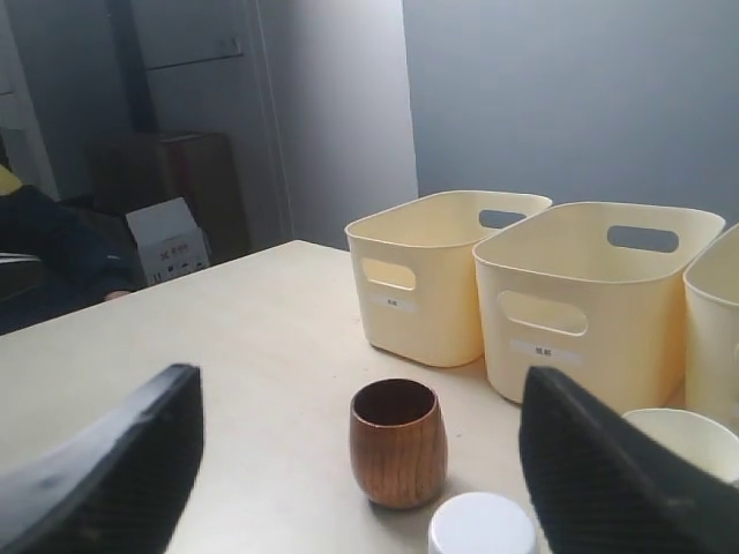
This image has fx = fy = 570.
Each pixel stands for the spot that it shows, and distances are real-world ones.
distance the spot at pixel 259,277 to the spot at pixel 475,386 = 506 mm.
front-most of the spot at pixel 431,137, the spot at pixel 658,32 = The spot at pixel 658,32.
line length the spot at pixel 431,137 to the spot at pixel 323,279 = 513 mm.
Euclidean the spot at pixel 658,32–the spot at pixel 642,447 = 952 mm.
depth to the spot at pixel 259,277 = 982 mm.
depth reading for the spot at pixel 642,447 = 86 mm.
